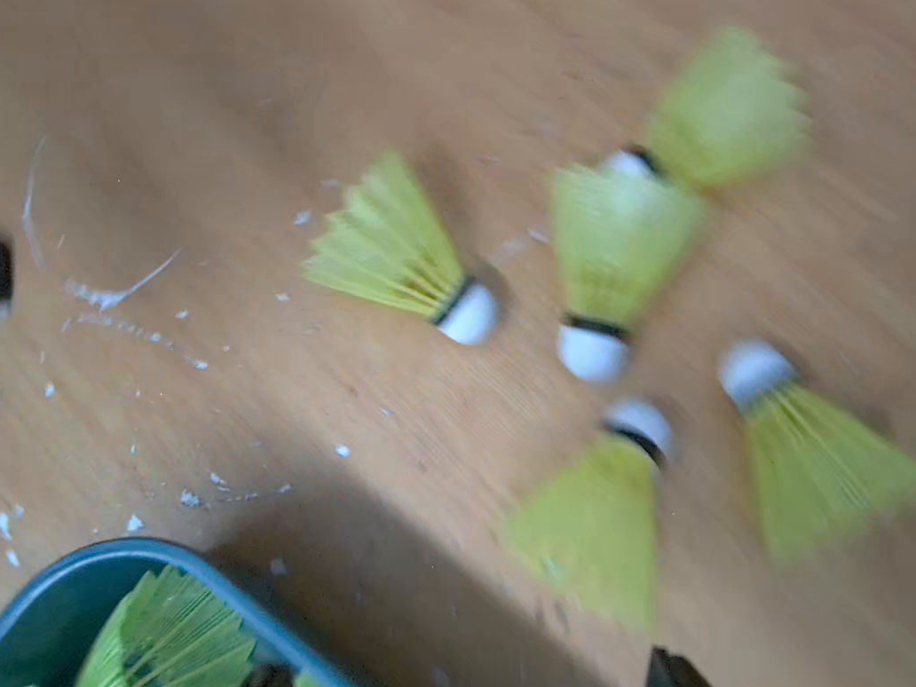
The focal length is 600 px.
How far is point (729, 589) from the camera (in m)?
0.25
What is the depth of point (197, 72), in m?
0.31
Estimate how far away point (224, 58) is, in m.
0.31
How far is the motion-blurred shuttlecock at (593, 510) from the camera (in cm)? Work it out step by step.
Actual size: about 5.2 cm
Opposite edges: (522, 504), (655, 517)
Size in pixels = sqrt((655 - 522)^2 + (517 - 504)^2) = 134 px
Depth = focal length * actual size / size in pixels = 600 * 5.2 / 134 = 23.3 cm
